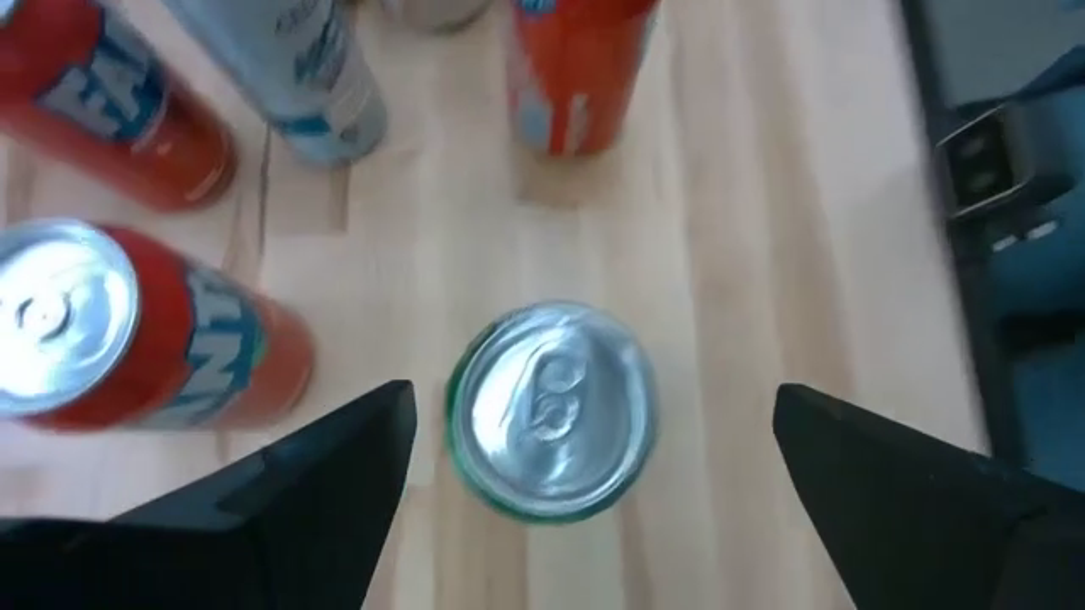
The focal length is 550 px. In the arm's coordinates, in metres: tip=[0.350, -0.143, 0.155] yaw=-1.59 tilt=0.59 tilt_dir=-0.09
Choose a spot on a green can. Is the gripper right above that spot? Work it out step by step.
Green can: at (551, 409)
Where the gripper would land: (579, 416)
Error right in the image ≈ -0.007 m
Error up in the image ≈ 0.002 m
Image right, in the arm's axes = (cos(yaw), sin(yaw)) = (cos(-1.59), sin(-1.59)) = (-0.019, -1.000)
Image up, in the arm's axes = (-sin(yaw), cos(yaw)) = (1.000, -0.019)
Move = error right · image right + error up · image up = -0.007 · (-0.019, -1.000) + 0.002 · (1.000, -0.019) = (0.002, 0.007) m
Target = tip + move = (0.350, -0.143) + (0.002, 0.007) = (0.352, -0.136) m
Distance to move = √(0.002² + 0.007²) = 0.007 m
Lined up (within 0.02 m)? 0.007 < 0.02, so yes
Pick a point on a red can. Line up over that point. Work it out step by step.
Red can: at (104, 354)
Where the gripper would land: (579, 416)
Error right in the image ≈ -0.130 m
Error up in the image ≈ 0.017 m
Image right, in the arm's axes = (cos(yaw), sin(yaw)) = (cos(-1.59), sin(-1.59)) = (-0.019, -1.000)
Image up, in the arm's axes = (-sin(yaw), cos(yaw)) = (1.000, -0.019)
Move = error right · image right + error up · image up = -0.130 · (-0.019, -1.000) + 0.017 · (1.000, -0.019) = (0.019, 0.130) m
Target = tip + move = (0.350, -0.143) + (0.019, 0.130) = (0.369, -0.013) m
Distance to move = √(0.019² + 0.130²) = 0.131 m
Lined up already (within 0.02 m)? 0.131 ≥ 0.02, so no
